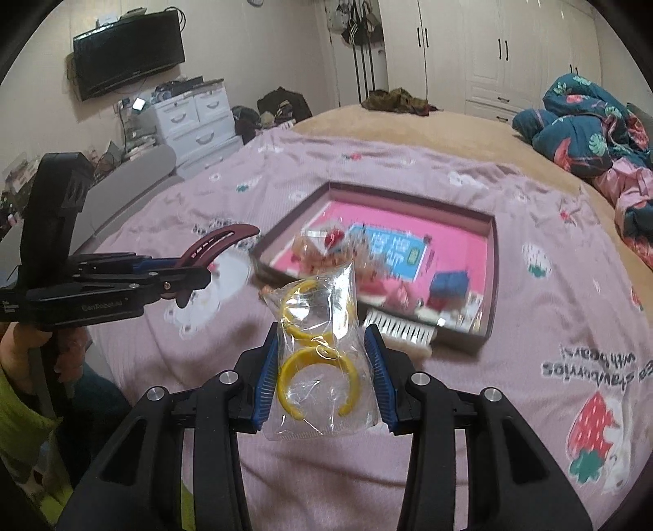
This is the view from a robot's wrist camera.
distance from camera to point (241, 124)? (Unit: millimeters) 1517 millimeters
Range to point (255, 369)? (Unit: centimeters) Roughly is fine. 8 centimeters
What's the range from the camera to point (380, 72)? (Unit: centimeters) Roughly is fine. 237 centimeters
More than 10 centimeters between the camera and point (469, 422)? no
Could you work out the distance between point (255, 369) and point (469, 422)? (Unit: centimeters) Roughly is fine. 8 centimeters
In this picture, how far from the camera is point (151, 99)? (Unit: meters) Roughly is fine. 1.04 meters
